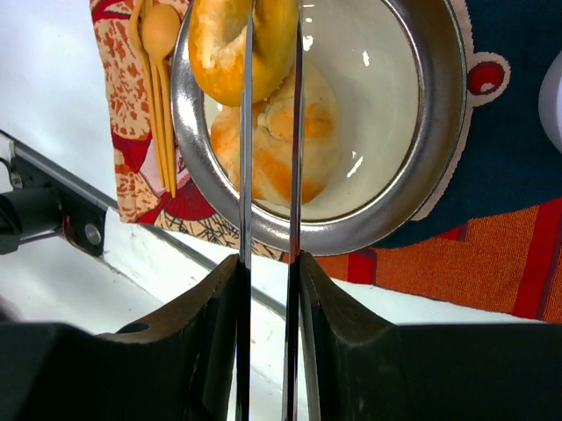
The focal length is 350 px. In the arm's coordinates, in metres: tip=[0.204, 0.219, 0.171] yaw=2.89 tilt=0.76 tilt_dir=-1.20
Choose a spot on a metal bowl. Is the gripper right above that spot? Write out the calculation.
Metal bowl: at (338, 239)
Where the gripper would land: (358, 197)
Error right in the image ≈ -0.011 m
Error up in the image ≈ -0.032 m
Image right, in the arm's axes = (cos(yaw), sin(yaw)) = (cos(2.89), sin(2.89)) = (-0.969, 0.249)
Image up, in the arm's axes = (-sin(yaw), cos(yaw)) = (-0.249, -0.969)
Move = error right × image right + error up × image up = -0.011 × (-0.969, 0.249) + (-0.032) × (-0.249, -0.969) = (0.019, 0.028) m
Goal = tip + move = (0.204, 0.219) + (0.019, 0.028) = (0.223, 0.247) m
Length of the move = √(0.019² + 0.028²) = 0.034 m
Lined up (within 0.02 m)? 0.034 ≥ 0.02, so no
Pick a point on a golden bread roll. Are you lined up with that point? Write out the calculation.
Golden bread roll: at (316, 140)
Where the gripper would land: (358, 197)
Error right in the image ≈ -0.021 m
Error up in the image ≈ 0.041 m
Image right, in the arm's axes = (cos(yaw), sin(yaw)) = (cos(2.89), sin(2.89)) = (-0.969, 0.249)
Image up, in the arm's axes = (-sin(yaw), cos(yaw)) = (-0.249, -0.969)
Move = error right × image right + error up × image up = -0.021 × (-0.969, 0.249) + 0.041 × (-0.249, -0.969) = (0.010, -0.045) m
Goal = tip + move = (0.204, 0.219) + (0.010, -0.045) = (0.214, 0.174) m
Length of the move = √(0.010² + (-0.045)²) = 0.046 m
Lined up (within 0.02 m)? 0.046 ≥ 0.02, so no
